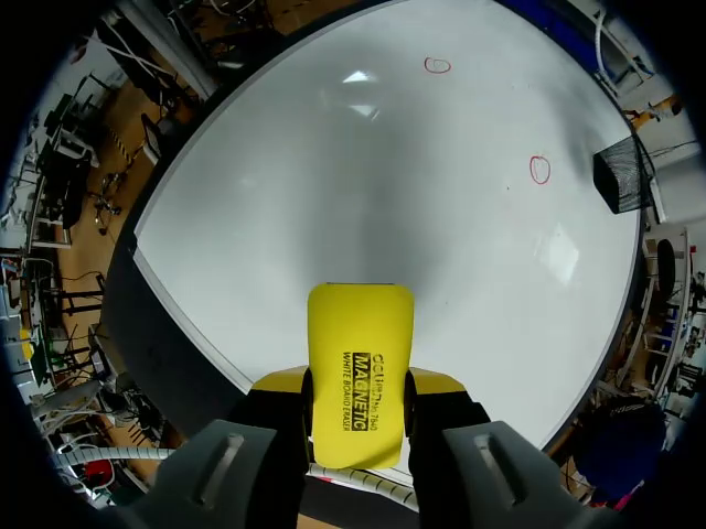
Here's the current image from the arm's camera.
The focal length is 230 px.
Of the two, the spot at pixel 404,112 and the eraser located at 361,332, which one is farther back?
It would be the spot at pixel 404,112.

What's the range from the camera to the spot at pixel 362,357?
Estimated at 3.6 inches.

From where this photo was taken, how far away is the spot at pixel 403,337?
The depth is 3.8 inches.

